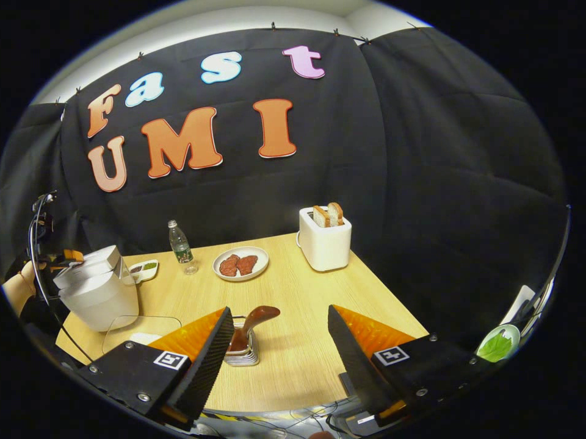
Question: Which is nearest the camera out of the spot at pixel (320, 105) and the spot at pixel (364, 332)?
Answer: spot at pixel (364, 332)

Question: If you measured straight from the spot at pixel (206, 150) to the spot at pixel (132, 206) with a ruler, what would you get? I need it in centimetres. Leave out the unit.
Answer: 51.7

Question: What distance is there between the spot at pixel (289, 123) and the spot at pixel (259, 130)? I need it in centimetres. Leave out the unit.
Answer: 12.7

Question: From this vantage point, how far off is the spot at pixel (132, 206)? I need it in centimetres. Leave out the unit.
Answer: 72.9

